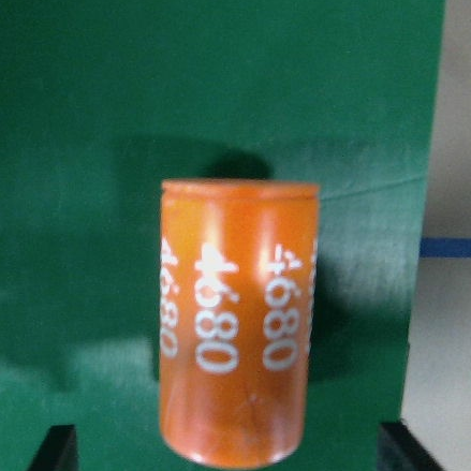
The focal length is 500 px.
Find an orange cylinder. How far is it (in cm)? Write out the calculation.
Position in the image: (238, 237)
Endpoints: (235, 469), (240, 180)
Span in the image = sqrt((240 - 235)^2 + (469 - 180)^2) = 289 px
Physical span ≈ 8.2 cm
Depth = focal length * physical span / span in the image = 500 * 8.2 / 289 = 14.2 cm
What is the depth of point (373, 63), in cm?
16.0
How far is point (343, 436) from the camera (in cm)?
18.6
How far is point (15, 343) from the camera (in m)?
0.169
